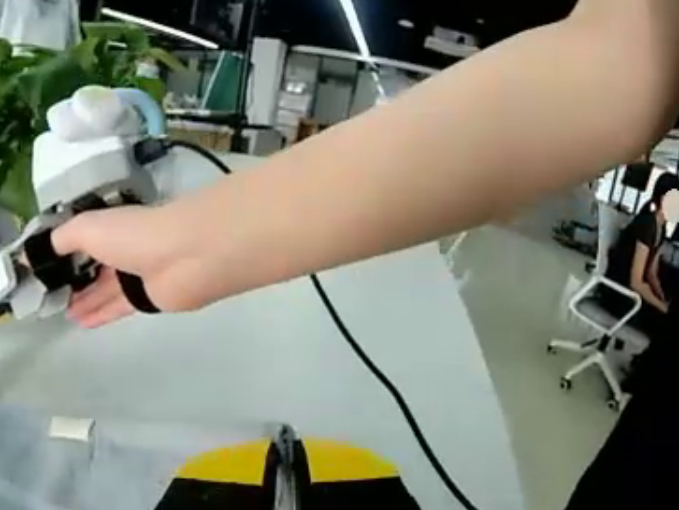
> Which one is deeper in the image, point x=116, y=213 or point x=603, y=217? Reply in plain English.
Probably point x=603, y=217.
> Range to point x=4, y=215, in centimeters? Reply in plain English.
Looks like 30.9 cm.
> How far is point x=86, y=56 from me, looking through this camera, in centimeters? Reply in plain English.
Roughly 32.5 cm.
